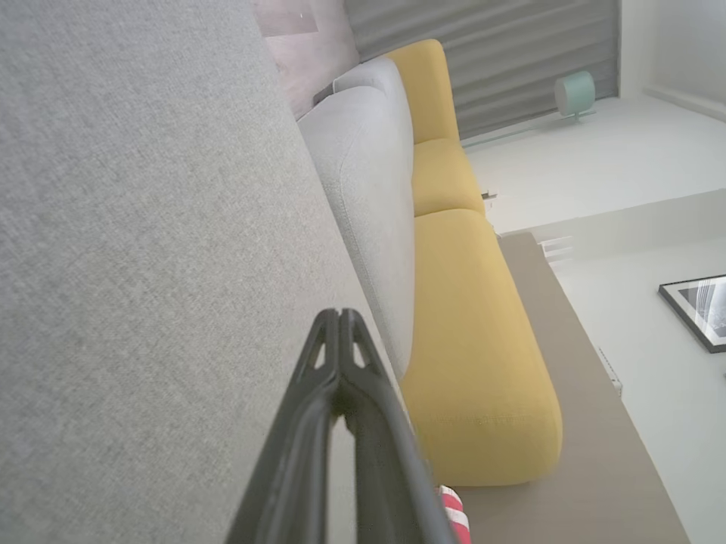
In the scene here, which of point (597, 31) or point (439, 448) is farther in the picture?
point (597, 31)

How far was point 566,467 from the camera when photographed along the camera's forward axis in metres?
0.994

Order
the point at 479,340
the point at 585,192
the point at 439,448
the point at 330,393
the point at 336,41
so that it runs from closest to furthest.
1. the point at 330,393
2. the point at 439,448
3. the point at 479,340
4. the point at 585,192
5. the point at 336,41

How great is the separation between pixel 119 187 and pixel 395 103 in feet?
6.038

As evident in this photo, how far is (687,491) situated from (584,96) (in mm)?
3214

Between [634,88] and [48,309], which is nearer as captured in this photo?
[48,309]

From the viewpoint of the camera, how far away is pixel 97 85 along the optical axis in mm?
146

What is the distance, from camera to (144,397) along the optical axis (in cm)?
14.0

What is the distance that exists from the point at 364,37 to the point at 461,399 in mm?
3481

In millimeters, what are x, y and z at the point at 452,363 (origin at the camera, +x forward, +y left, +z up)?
(983, -235, -243)

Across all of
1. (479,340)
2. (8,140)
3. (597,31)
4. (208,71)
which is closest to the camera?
(8,140)

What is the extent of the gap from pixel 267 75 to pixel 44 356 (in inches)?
11.81

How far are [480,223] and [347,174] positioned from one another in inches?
42.93

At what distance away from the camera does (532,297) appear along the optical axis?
161.3cm

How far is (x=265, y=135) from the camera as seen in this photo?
11.41 inches

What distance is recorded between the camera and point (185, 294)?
6.71 inches

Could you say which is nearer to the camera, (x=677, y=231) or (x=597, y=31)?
(x=677, y=231)

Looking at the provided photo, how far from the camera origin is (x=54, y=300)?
0.377 feet

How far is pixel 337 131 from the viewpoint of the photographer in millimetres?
852

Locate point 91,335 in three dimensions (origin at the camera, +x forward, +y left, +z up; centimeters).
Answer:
(12.5, 9.9, -2.3)

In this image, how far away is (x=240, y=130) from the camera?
0.249 m

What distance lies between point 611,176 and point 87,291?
2742 mm

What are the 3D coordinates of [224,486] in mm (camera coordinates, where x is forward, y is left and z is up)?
(172, 68, -106)
